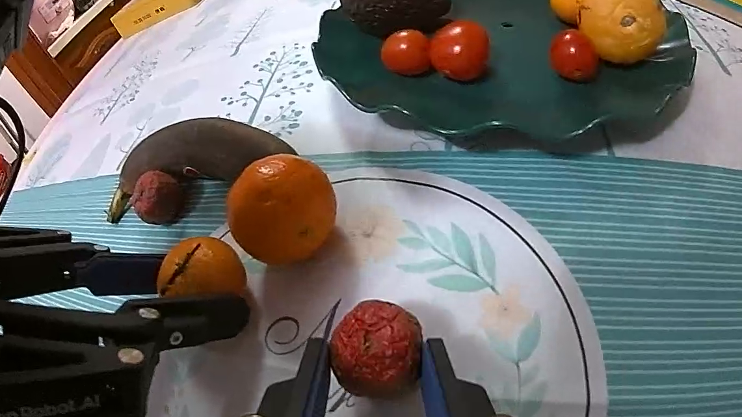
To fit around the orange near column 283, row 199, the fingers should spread 4.3 cm.
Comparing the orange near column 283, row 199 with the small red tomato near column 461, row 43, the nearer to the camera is the orange.
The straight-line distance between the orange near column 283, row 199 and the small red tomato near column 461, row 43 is 12.1 cm.
